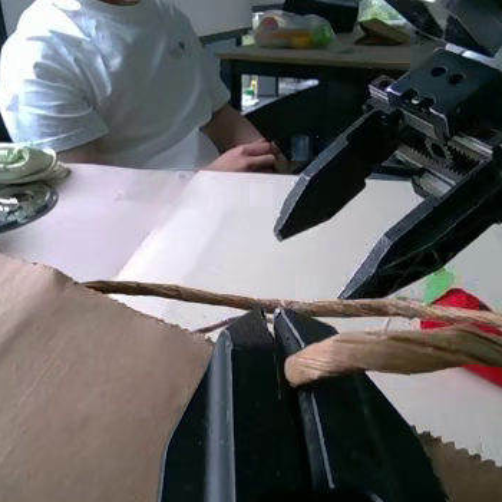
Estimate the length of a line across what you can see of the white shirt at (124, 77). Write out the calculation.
Actual size ~ 36.9 cm
Endpoints: (2, 60), (228, 92)
Apparent size = sqrt((228 - 2)**2 + (92 - 60)**2) = 228 px
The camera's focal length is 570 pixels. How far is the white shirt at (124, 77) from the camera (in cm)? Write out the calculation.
Depth = focal length * actual size / apparent size = 570 * 36.9 / 228 = 92.2 cm
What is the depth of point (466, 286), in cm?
44.3
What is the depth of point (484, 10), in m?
0.191
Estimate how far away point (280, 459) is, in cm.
6.2
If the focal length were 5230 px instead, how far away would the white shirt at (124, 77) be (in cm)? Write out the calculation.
Depth = focal length * actual size / apparent size = 5230 * 36.9 / 228 = 846.4 cm
